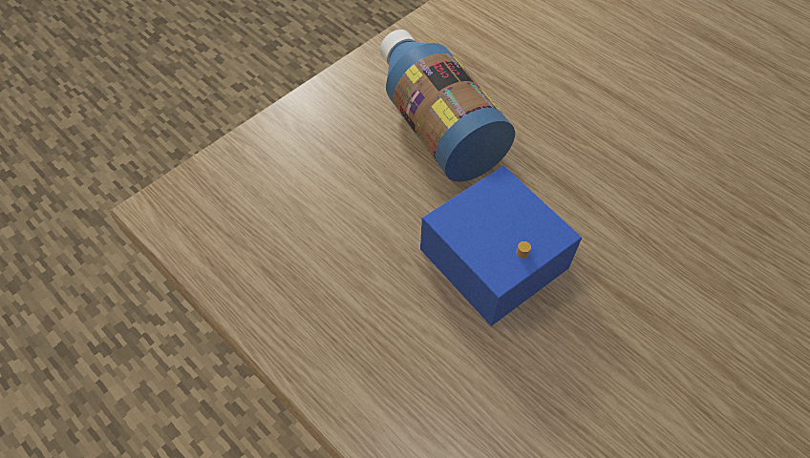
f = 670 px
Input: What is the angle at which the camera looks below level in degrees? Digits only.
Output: 57
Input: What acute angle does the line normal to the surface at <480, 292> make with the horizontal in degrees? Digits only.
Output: 0
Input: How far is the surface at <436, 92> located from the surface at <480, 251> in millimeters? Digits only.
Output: 133
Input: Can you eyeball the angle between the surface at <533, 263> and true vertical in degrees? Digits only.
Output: 89
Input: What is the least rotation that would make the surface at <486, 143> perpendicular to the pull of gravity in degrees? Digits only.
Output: 90
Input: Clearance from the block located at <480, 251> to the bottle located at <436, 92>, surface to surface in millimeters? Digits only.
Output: 25
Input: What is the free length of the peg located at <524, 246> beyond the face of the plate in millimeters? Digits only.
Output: 8
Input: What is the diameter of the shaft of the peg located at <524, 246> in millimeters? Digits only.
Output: 8
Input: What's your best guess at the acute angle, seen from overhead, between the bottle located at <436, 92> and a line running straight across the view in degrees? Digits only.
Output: 61
